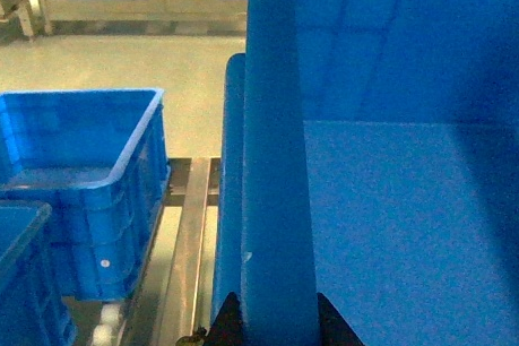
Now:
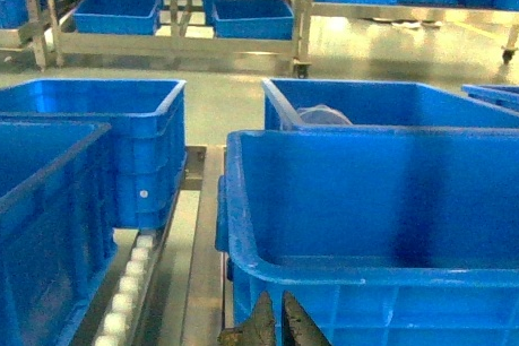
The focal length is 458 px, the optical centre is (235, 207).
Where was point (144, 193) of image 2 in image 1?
[105, 263]
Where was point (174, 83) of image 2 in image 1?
[151, 94]
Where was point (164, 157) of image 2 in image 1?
[128, 216]
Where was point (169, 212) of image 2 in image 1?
[140, 264]
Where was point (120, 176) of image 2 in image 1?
[76, 248]
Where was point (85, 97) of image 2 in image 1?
[54, 112]
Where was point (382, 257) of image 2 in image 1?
hidden
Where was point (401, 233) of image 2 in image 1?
hidden
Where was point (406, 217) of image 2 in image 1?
hidden
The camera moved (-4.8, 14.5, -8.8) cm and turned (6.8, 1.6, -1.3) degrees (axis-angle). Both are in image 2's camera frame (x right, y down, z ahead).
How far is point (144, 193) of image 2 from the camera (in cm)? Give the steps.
Same point in image 1: (105, 263)
Lens distortion: small
Corrected for the turn = (105, 263) rotated by (-6.8, -1.6, 1.3) degrees = (86, 317)
Disparity in y = 317 − 193 = 124 px
Pixels from centre = 317 − 207 = 110 px
Depth = (focal length × move down − pixels from centre × move ahead) / disparity = (458 × 14.5 − 110 × (-8.8)) / 124 = (6641 − (-968)) / 124 = 7609 / 124 = 61.4 cm
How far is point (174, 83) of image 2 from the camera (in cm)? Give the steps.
Same point in image 1: (151, 94)
Lens distortion: small
Corrected for the turn = (151, 94) rotated by (-6.8, -1.6, 1.3) degrees = (142, 148)
Disparity in y = 148 − 83 = 65 px
Pixels from centre = 148 − 207 = -59 px
Depth = (focal length × move down − pixels from centre × move ahead) / disparity = (458 × 14.5 − (-59) × (-8.8)) / 65 = (6641 − 519.2) / 65 = 6121.8 / 65 = 94.2 cm
